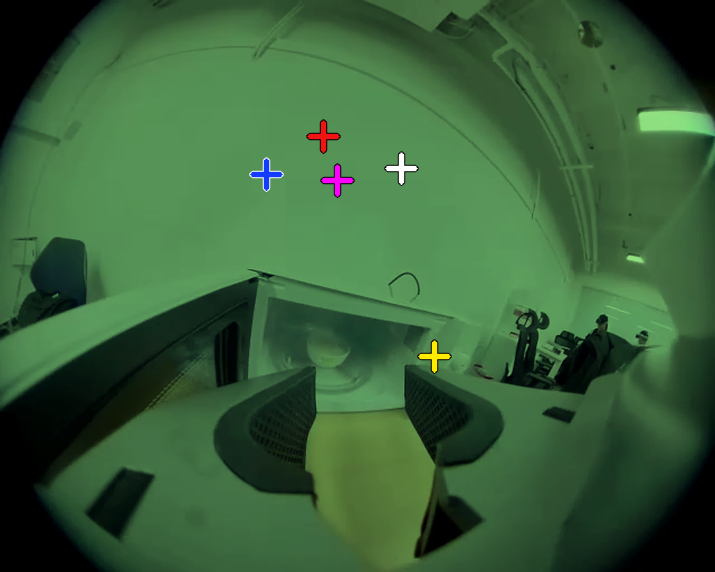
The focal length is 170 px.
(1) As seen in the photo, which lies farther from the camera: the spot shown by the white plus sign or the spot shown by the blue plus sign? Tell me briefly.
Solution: The spot shown by the white plus sign.
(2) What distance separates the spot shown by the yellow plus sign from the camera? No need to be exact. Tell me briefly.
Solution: 305 millimeters.
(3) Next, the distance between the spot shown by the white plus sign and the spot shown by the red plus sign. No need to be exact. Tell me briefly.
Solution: approx 402 millimeters
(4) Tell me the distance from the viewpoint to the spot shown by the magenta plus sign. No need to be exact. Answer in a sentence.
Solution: That's 663 millimeters.
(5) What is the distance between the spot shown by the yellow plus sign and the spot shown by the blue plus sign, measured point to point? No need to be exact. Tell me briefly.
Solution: Approximately 835 millimeters.
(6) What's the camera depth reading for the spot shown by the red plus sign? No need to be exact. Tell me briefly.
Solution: Estimated at 595 millimeters.
